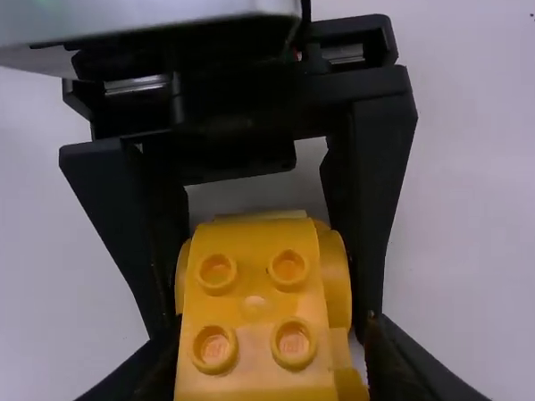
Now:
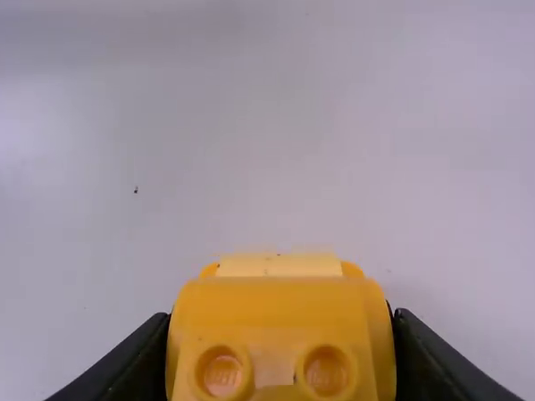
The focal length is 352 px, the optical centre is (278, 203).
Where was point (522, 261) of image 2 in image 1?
[504, 234]
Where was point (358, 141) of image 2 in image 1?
hidden
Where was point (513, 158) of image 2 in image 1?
[506, 153]
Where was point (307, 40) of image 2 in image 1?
hidden
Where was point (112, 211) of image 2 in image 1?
hidden
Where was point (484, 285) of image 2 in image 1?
[471, 249]
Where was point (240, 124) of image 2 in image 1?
hidden
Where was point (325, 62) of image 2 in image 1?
hidden
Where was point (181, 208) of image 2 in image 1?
hidden
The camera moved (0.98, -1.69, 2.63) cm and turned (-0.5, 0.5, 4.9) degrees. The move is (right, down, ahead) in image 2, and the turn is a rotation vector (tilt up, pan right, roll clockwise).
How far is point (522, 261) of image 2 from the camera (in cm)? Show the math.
Match in image 1: (504, 234)
Lens distortion: small
Corrected for the turn = (504, 234) rotated by (0.5, -0.5, -4.9) degrees = (501, 212)
Disparity in y = 212 - 261 = -49 px
Pixels from centre = 212 - 203 = 9 px
Depth = (focal length * move down - pixels from centre * move ahead) / disparity = (352 * (-1.69) - 9 * 2.63) / (-49) = (-594.88 - 23.67) / (-49) = -618.55 / (-49) = 12.6 cm
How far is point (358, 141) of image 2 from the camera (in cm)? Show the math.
Match in image 1: hidden, so can't triangulate
Estimated depth ~ 16.4 cm
